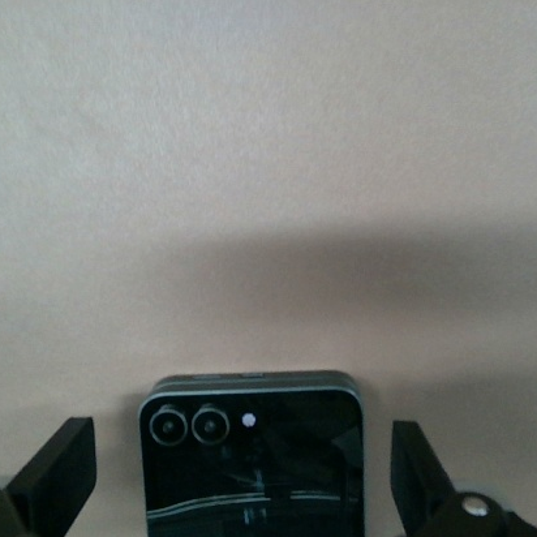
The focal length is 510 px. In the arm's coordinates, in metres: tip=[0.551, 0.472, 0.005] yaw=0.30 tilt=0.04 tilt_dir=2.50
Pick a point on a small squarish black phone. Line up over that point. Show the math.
Small squarish black phone: pixel (250, 467)
Where the gripper would land: (247, 433)
Offset right in the image ≈ 0.001 m
Offset up in the image ≈ -0.010 m
Image right, in the arm's axes = (cos(yaw), sin(yaw)) = (cos(0.30), sin(0.30)) = (0.955, 0.296)
Image up, in the arm's axes = (-sin(yaw), cos(yaw)) = (-0.296, 0.955)
Move = offset right × image right + offset up × image up = 0.001 × (0.955, 0.296) + (-0.010) × (-0.296, 0.955) = (0.004, -0.009) m
Goal = tip + move = (0.551, 0.472) + (0.004, -0.009) = (0.555, 0.463) m
Length of the move = √(0.004² + (-0.009)²) = 0.010 m
Lined up already (within 0.02 m)? 0.010 < 0.02, so yes
